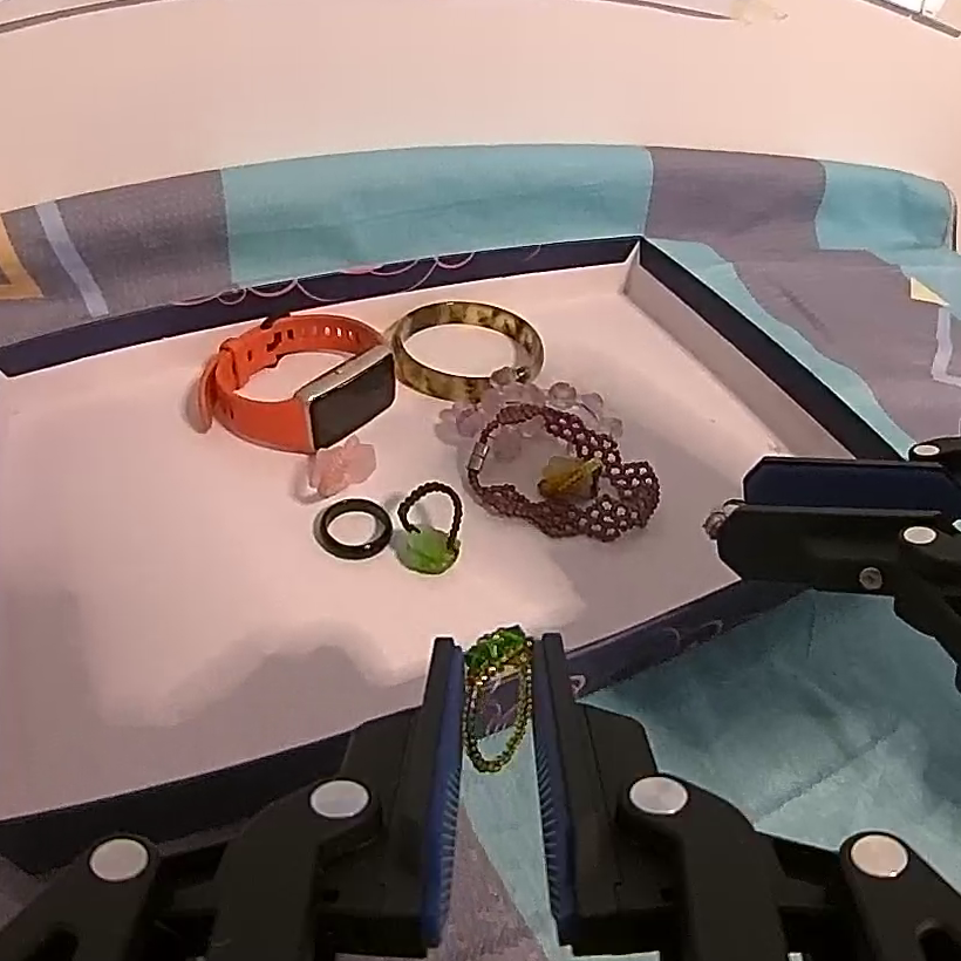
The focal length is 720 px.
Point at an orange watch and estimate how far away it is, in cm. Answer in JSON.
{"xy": [352, 394], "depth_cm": 24.0}
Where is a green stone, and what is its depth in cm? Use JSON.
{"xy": [423, 547], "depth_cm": 20.8}
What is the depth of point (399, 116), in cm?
34.4
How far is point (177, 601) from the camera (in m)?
0.191
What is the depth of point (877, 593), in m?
0.137
